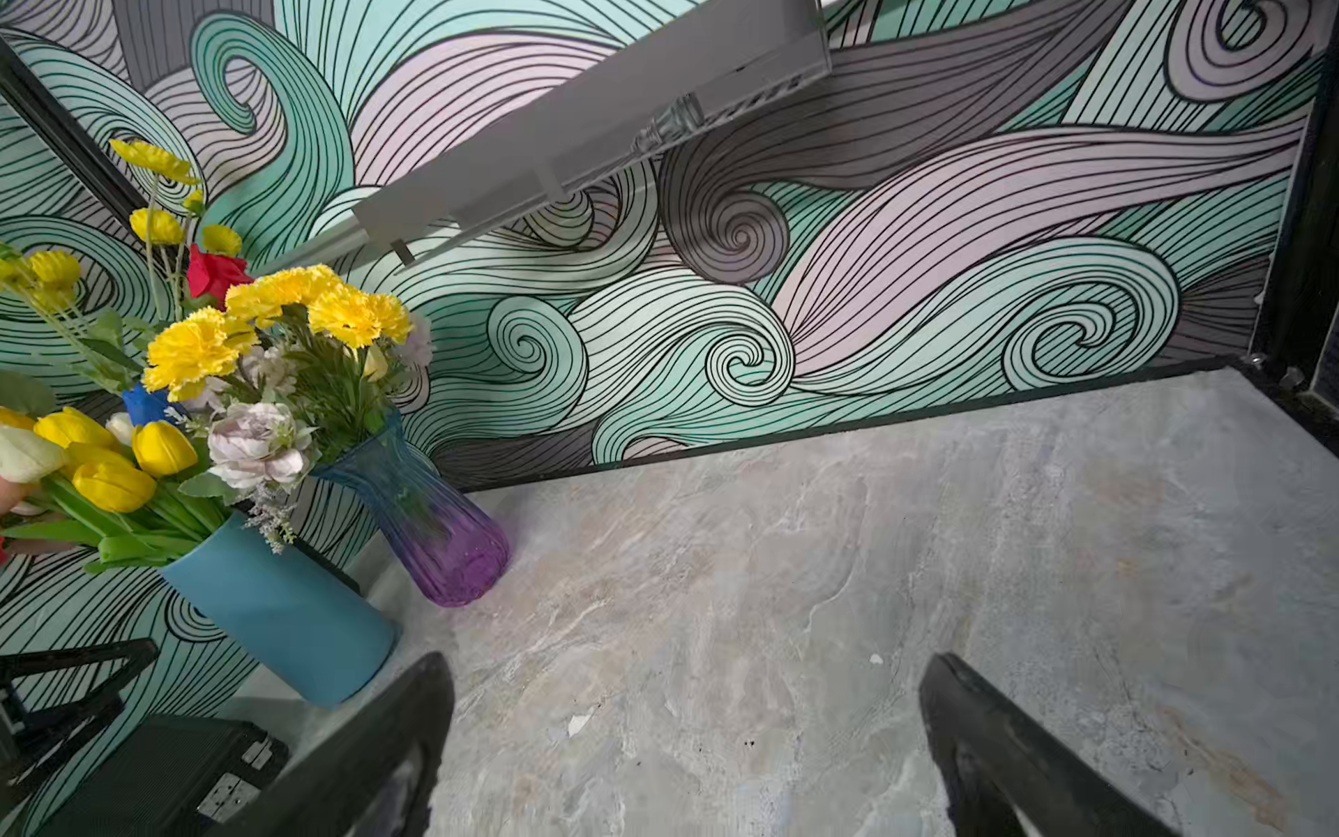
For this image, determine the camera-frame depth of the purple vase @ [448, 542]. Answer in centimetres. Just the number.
55.6
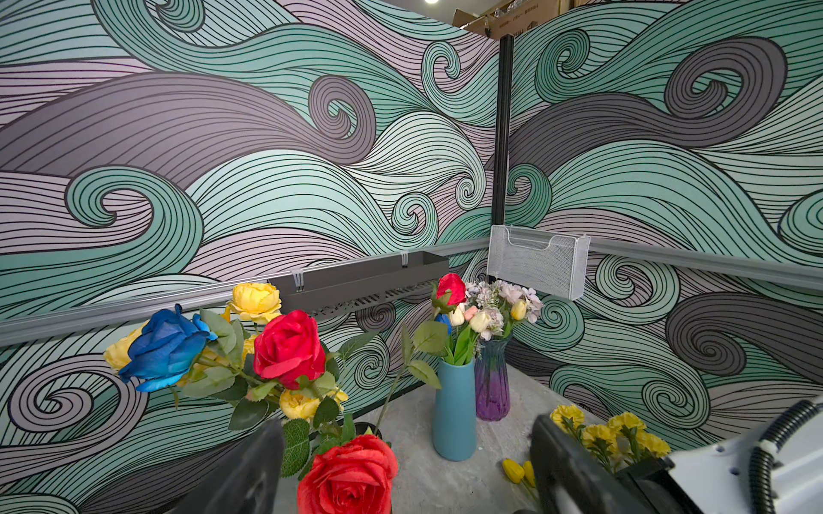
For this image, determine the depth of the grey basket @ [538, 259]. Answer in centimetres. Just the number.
79.2
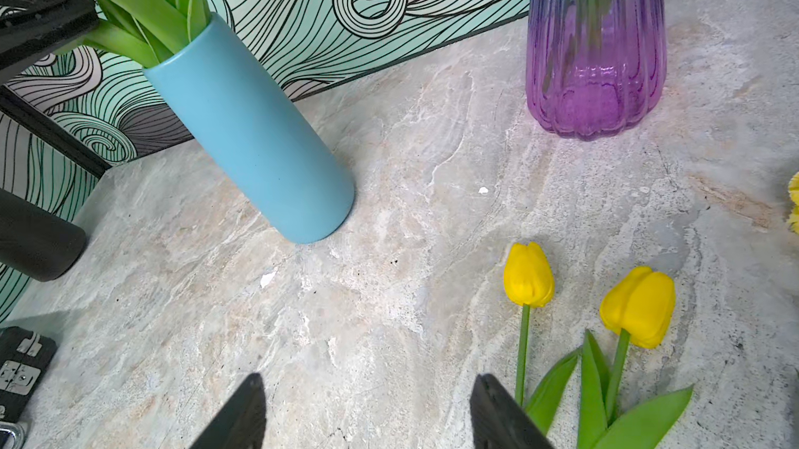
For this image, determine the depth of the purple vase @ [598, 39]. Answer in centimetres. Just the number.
26.4
